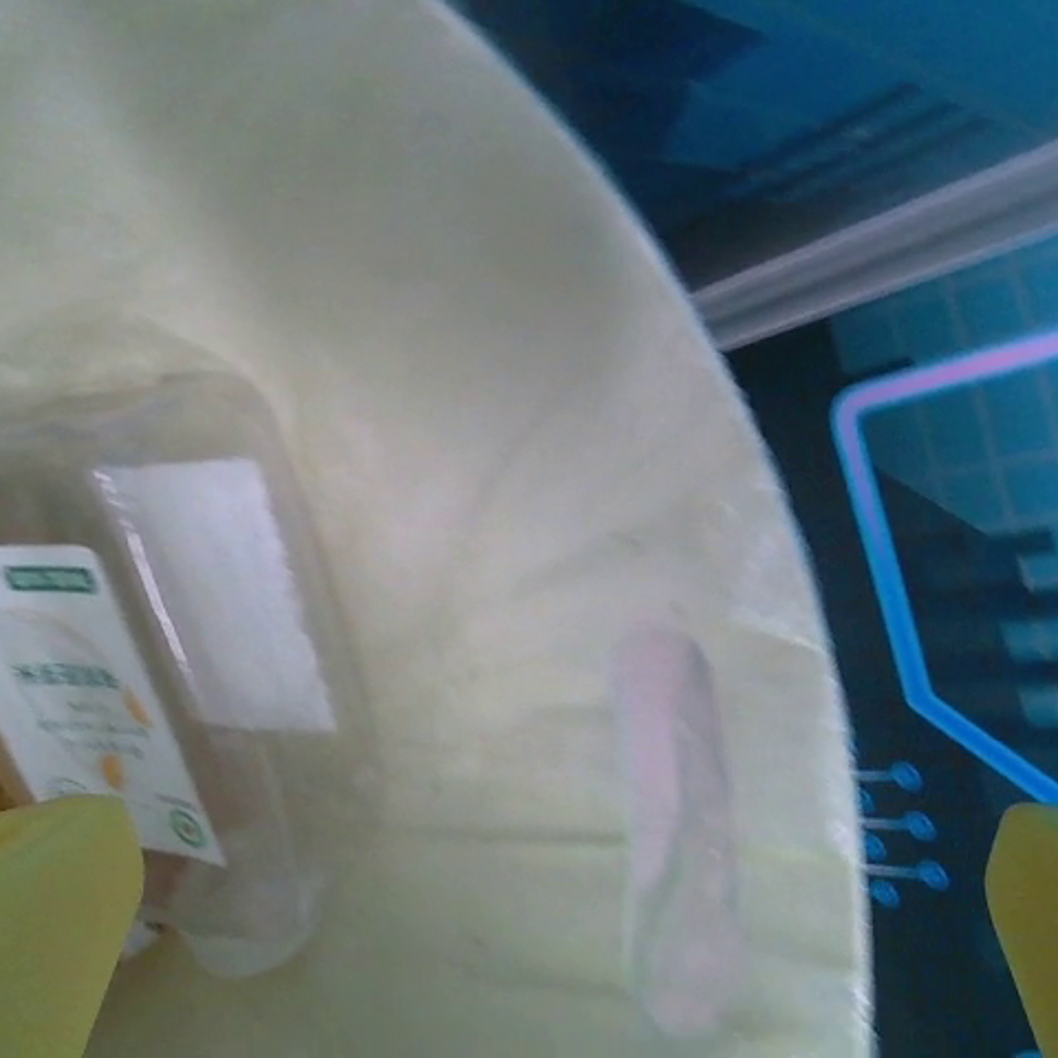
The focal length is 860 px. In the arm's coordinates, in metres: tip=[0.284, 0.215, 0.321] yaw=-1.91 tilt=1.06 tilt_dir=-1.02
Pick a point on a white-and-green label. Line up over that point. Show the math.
White-and-green label: pixel (87, 695)
Going straight down, the gripper lands at: (9, 795)
Error right in the picture ≈ 0.003 m
Error up in the picture ≈ 0.024 m
Picture right, in the arm's axes = (cos(yaw), sin(yaw)) = (cos(-1.91), sin(-1.91)) = (-0.333, -0.943)
Picture up, in the arm's axes = (-sin(yaw), cos(yaw)) = (0.943, -0.333)
Move = error right · picture right + error up · picture up = 0.003 · (-0.333, -0.943) + 0.024 · (0.943, -0.333) = (0.022, -0.011) m
Goal = tip + move = (0.284, 0.215) + (0.022, -0.011) = (0.306, 0.204) m
Length of the move = √(0.022² + (-0.011)²) = 0.025 m
Lined up before the move (within 0.02 m)? 0.025 ≥ 0.02, so no
